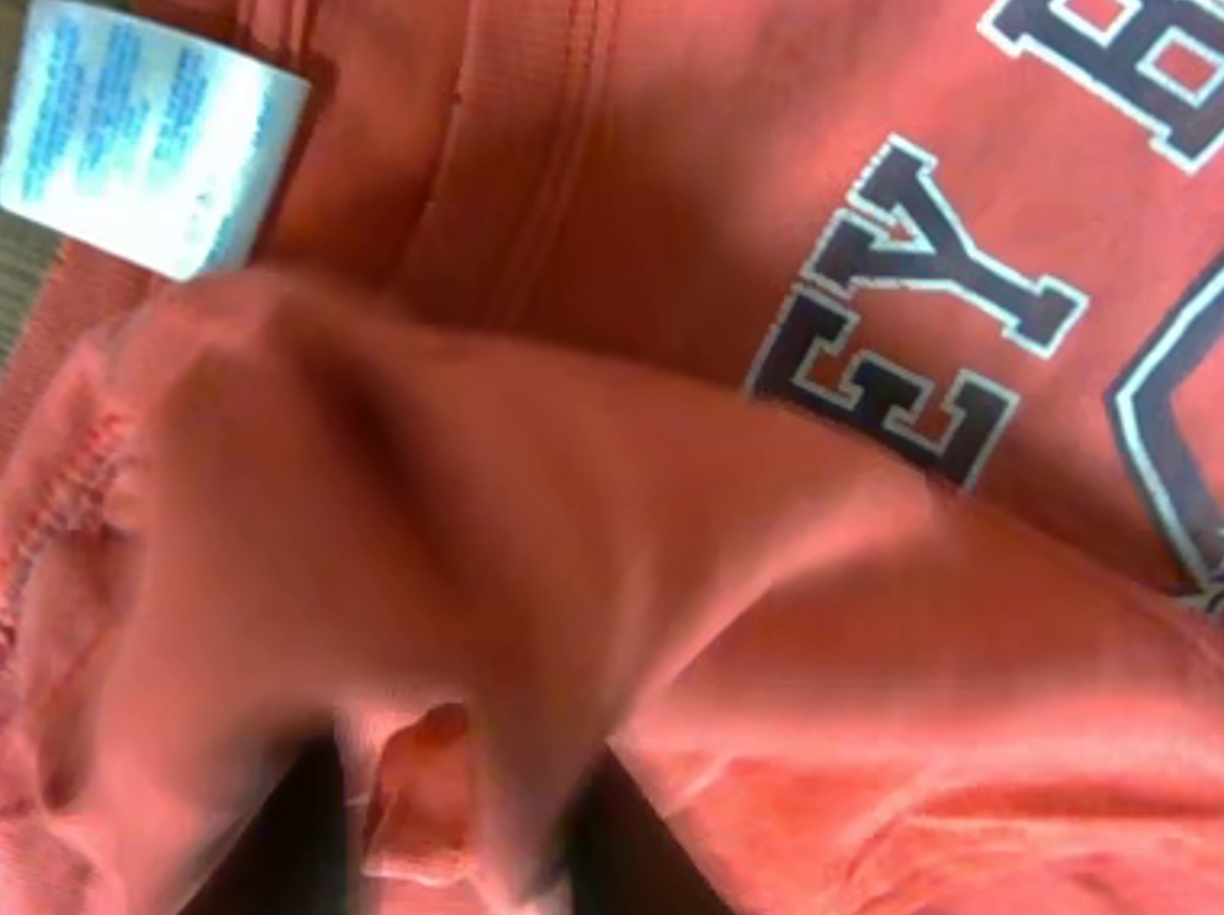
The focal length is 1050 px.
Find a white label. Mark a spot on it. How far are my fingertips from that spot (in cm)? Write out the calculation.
Where the fingertips would meet: at (455, 760), depth ≈ 9.5 cm
White label: at (152, 130), depth ≈ 14.3 cm
Ahead = object depth - fingertip depth = 14.3 - 9.5 = 4.8 cm
Right of the fingertips ≈ -4.2 cm
Down from the fingertips ≈ -7.0 cm
Distance = sqrt(ahead^2 + right^2 + down^2) = sqrt(4.8^2 + (-4.2)^2 + (-7.0)^2) = 9.5 cm
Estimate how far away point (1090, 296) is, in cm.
16.4
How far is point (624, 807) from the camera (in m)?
0.07
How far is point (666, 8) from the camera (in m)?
0.15
